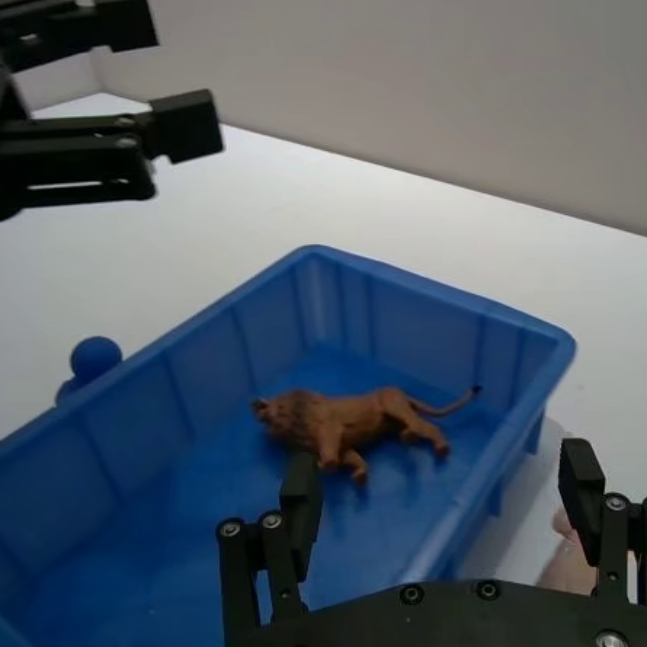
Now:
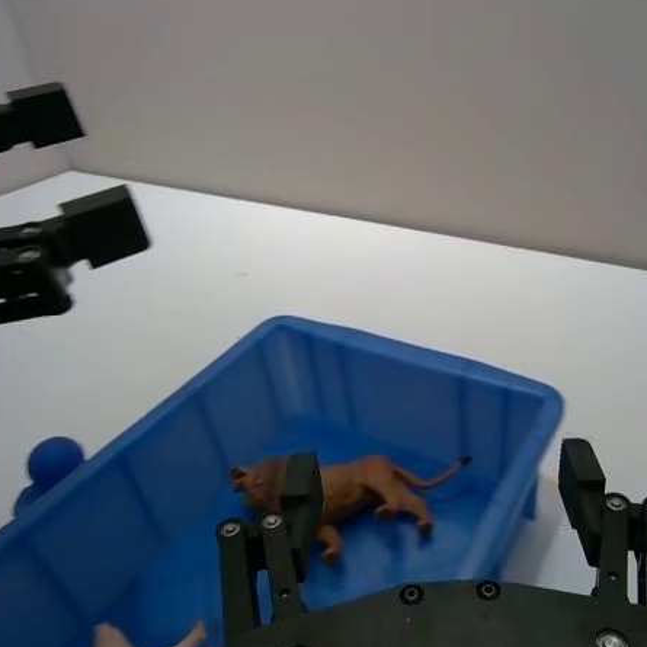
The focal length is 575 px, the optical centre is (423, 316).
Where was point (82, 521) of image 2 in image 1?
[126, 409]
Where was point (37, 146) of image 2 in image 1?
[113, 50]
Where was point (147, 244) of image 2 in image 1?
[221, 148]
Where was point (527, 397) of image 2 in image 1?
[542, 338]
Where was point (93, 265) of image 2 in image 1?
[172, 161]
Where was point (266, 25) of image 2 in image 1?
out of view
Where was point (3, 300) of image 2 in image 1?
[98, 182]
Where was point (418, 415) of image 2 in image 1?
[436, 348]
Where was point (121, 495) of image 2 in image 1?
[161, 391]
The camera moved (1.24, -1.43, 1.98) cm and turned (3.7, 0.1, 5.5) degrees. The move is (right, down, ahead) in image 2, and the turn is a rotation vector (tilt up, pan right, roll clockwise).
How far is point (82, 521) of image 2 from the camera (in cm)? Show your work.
Same point in image 1: (126, 409)
Lens distortion: small
With the camera's turn undone = (126, 409) rotated by (-3.7, -0.1, -5.5) degrees = (133, 476)
Parallax in x = 133 - 82 = 51 px
Pixels from centre = 133 - 423 = -290 px
Depth = (focal length × move right - pixels from centre × move ahead) / parallax = (575 × 1.24 - (-290) × 1.98) / 51 = (713 - (-574.2)) / 51 = 1287.2 / 51 = 25.2 cm
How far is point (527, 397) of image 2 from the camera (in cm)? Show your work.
Same point in image 1: (542, 338)
Lens distortion: small
With the camera's turn undone = (542, 338) rotated by (-3.7, -0.1, -5.5) degrees = (545, 364)
Parallax in y = 364 - 397 = -33 px
Pixels from centre = 364 - 316 = 48 px
Depth = (focal length × move down - pixels from centre × move ahead) / parallax = (575 × (-1.43) - 48 × 1.98) / (-33) = (-822.25 - 95.04) / (-33) = -917.29 / (-33) = 27.8 cm
